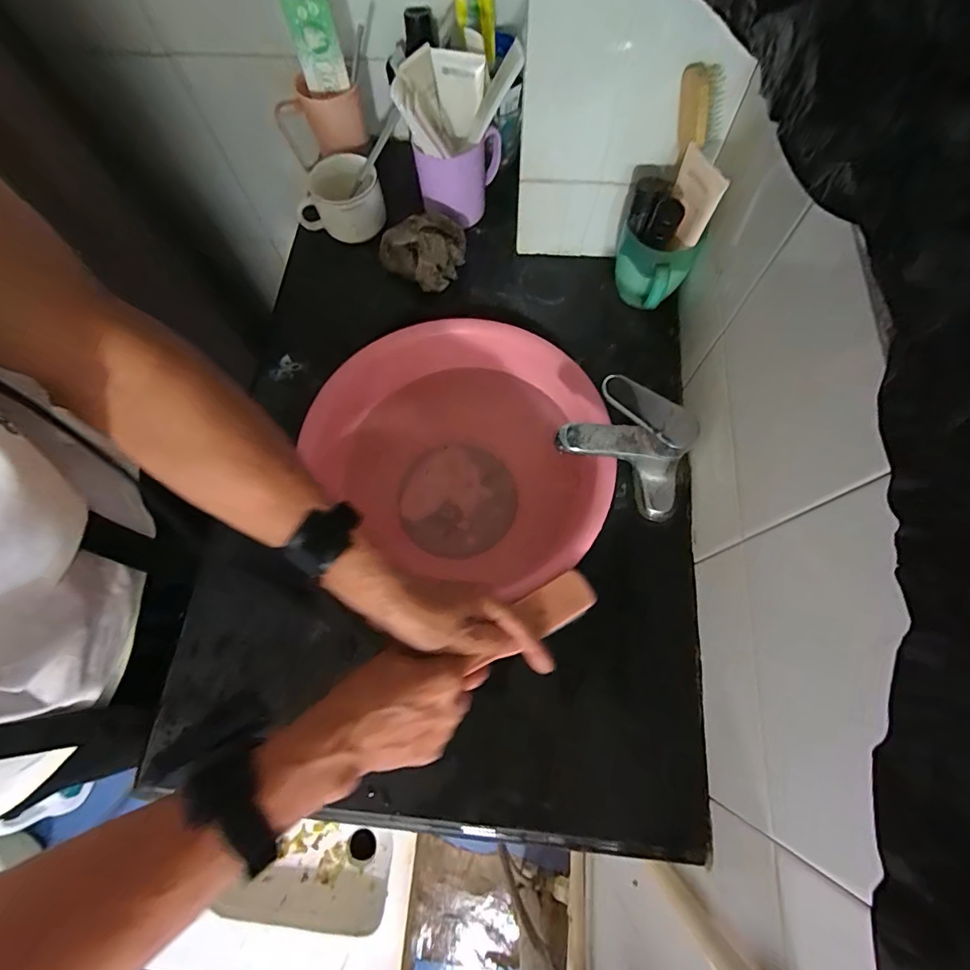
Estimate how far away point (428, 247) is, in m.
0.55
